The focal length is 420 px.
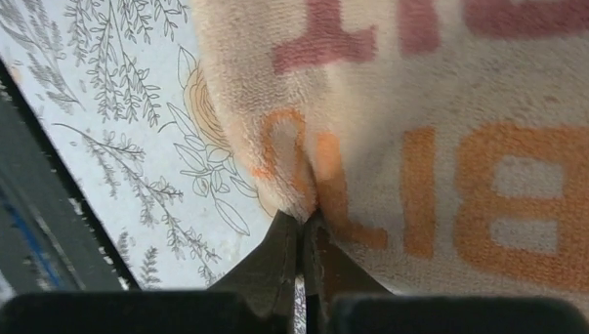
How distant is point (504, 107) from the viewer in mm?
102

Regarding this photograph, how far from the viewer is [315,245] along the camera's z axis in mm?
105

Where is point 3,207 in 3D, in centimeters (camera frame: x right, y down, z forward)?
(-18.0, 2.5, 26.4)

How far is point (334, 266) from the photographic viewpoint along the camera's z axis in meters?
0.09

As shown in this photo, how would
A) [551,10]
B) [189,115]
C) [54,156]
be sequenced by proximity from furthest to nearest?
[54,156]
[189,115]
[551,10]

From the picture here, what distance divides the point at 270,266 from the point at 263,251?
0.01m

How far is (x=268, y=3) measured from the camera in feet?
0.39

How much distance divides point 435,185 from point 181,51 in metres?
0.11

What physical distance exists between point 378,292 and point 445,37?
2.50 inches

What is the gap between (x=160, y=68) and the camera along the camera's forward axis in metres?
0.17

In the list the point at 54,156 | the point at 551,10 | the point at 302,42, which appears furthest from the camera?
the point at 54,156

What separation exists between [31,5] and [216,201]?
0.13m

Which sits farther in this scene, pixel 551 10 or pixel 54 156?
pixel 54 156

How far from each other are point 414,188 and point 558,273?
0.04 metres

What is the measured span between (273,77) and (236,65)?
1.1 centimetres

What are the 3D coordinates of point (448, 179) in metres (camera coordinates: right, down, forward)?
(0.042, 0.003, 0.113)

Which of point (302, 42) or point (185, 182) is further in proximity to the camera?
point (185, 182)

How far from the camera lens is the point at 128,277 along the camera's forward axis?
0.752 ft

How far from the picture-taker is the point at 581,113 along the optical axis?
9.4 centimetres

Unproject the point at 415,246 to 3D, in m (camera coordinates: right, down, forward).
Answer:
(0.036, 0.024, 0.125)

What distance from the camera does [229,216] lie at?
17.9 cm

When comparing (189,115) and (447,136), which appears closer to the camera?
(447,136)

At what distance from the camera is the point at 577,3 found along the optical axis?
8.8 centimetres
